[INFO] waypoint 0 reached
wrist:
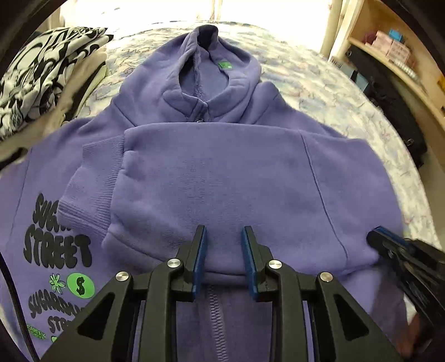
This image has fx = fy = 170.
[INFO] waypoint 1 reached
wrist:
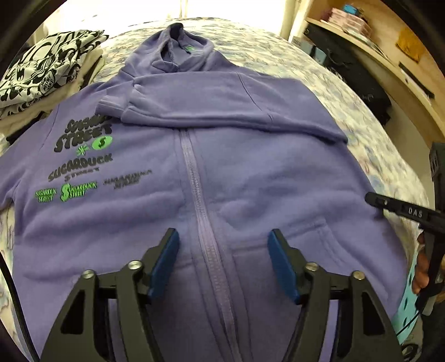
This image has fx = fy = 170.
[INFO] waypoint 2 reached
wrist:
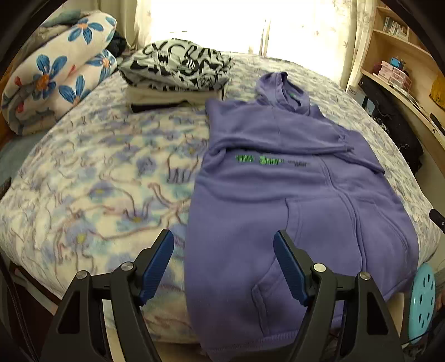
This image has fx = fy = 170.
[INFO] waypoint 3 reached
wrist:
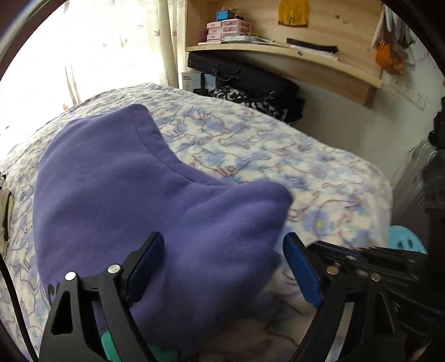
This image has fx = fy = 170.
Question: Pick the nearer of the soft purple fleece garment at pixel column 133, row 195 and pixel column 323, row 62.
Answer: Pretty sure it's the soft purple fleece garment at pixel column 133, row 195.

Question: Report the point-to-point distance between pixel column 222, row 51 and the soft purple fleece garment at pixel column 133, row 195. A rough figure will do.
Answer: ~1246 mm

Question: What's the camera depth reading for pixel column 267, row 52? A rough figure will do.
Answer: Maybe 608 mm.

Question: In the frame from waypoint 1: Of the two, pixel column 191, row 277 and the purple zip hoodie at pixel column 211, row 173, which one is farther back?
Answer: Probably the purple zip hoodie at pixel column 211, row 173.

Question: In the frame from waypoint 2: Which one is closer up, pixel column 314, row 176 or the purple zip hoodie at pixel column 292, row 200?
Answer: It's the purple zip hoodie at pixel column 292, row 200.

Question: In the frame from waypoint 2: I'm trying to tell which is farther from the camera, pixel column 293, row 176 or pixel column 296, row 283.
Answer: Pixel column 293, row 176.

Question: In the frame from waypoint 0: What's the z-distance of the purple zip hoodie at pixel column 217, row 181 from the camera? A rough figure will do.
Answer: Looks like 132 mm.

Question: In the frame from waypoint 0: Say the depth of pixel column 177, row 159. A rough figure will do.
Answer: Maybe 134 mm.

